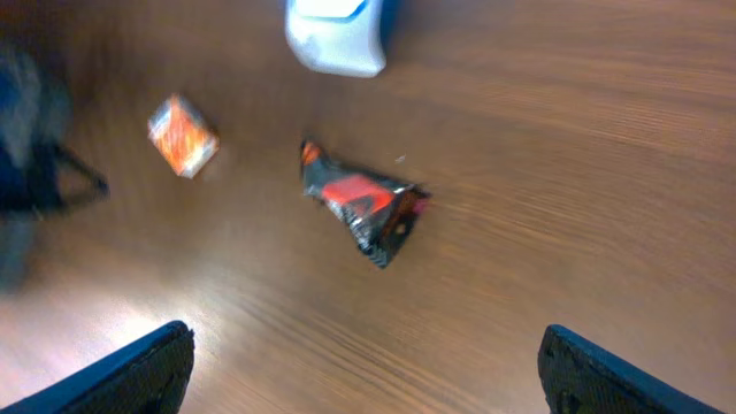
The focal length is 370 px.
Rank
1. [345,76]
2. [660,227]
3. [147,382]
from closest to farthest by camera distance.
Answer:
[147,382] → [660,227] → [345,76]

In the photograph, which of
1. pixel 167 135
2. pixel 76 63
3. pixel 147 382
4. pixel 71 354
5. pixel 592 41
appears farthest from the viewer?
pixel 76 63

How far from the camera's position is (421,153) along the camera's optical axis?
0.356 meters

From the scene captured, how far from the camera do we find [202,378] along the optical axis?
0.412 m

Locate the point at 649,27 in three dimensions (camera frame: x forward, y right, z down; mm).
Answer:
(304, 234, -147)

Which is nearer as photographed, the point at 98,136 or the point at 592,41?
the point at 592,41

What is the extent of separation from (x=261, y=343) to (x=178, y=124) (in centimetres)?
26.0

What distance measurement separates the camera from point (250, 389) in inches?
15.35

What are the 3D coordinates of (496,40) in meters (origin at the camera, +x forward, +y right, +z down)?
(0.344, 0.122, -0.153)

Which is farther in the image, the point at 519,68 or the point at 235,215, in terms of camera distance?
the point at 235,215

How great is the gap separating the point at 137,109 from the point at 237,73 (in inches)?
6.40

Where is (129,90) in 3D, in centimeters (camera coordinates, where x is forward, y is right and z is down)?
(50.3, -32.0, -15.7)

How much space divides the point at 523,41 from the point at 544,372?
32.5 centimetres

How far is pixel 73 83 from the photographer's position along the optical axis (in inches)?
21.48

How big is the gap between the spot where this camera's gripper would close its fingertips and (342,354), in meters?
0.288

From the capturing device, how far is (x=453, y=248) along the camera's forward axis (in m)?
0.336

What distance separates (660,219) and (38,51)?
33.08 inches

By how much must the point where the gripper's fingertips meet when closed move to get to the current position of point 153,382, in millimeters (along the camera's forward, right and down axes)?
(-16, -45, 3)

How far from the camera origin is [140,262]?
461 mm

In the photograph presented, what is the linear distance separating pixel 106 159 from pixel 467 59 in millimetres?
480

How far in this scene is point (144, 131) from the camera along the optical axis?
1.590 ft

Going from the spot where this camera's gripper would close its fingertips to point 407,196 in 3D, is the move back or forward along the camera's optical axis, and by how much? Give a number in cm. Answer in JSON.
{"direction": "forward", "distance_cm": 25.4}

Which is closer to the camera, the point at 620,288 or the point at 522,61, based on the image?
the point at 620,288

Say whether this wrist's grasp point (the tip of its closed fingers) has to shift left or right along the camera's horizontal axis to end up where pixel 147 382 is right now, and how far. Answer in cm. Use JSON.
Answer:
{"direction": "left", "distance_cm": 4.4}

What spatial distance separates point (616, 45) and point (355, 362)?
363mm

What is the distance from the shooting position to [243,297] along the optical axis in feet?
1.330

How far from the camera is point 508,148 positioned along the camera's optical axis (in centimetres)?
33.0
